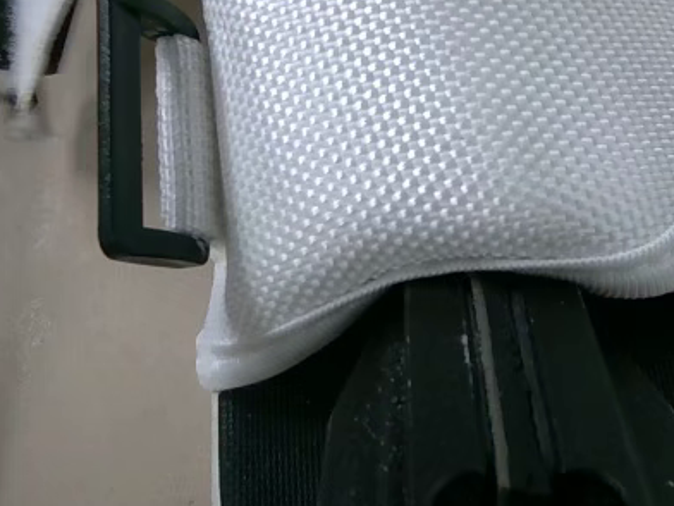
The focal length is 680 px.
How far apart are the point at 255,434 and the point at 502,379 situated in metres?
0.04

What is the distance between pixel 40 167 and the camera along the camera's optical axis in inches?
4.98

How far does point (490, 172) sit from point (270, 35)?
3.2 centimetres

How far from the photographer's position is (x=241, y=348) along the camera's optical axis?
0.274 feet

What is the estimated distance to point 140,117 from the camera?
8.1cm

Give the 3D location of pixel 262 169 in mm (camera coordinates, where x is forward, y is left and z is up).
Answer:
(81, 9, 10)

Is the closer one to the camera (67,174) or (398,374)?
(398,374)

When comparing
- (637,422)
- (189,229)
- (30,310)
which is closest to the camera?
(637,422)

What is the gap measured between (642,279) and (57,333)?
8.8 centimetres

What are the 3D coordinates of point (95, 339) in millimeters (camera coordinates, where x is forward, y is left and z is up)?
(111, 37, -13)

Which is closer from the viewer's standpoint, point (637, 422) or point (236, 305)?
point (637, 422)

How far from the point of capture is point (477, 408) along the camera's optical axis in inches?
2.31

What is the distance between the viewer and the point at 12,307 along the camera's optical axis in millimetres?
116

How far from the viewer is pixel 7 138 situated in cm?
13.0

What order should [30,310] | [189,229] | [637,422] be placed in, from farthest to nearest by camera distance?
[30,310], [189,229], [637,422]

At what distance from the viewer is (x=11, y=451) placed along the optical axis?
0.11 meters

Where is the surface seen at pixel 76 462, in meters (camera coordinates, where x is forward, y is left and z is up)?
(0.104, 0.037, -0.030)

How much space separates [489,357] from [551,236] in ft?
0.05

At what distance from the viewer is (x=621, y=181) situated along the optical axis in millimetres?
69

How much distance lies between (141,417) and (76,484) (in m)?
0.01

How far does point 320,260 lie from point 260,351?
0.051ft

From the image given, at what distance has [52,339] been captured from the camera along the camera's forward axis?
0.11m

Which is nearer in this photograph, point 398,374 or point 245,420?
point 398,374
